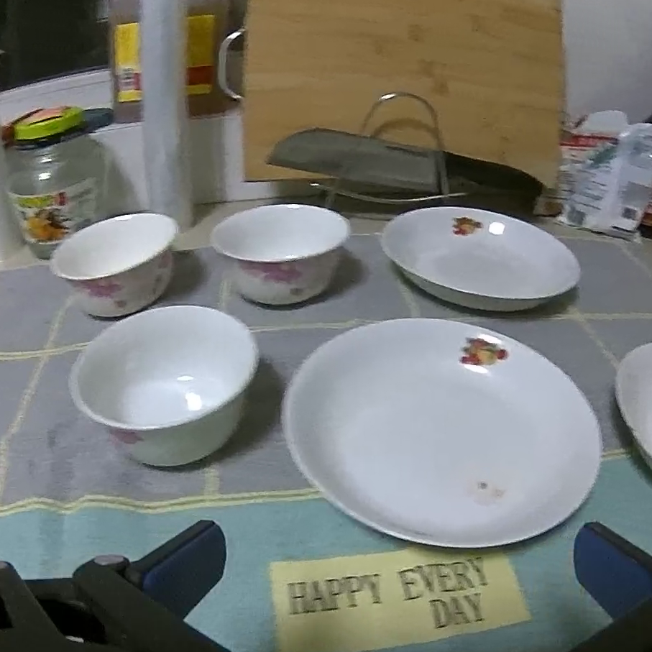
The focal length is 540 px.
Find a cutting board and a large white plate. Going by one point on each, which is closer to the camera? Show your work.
Cutting board: at (341, 34), depth ≈ 44.3 cm
Large white plate: at (436, 430), depth ≈ 32.1 cm
Comparison: 32.1 < 44.3
Closer to the camera: large white plate
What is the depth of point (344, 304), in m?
0.422
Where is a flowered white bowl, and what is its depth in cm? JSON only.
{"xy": [133, 246], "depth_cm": 40.0}
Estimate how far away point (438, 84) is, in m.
0.489
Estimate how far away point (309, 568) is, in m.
0.248
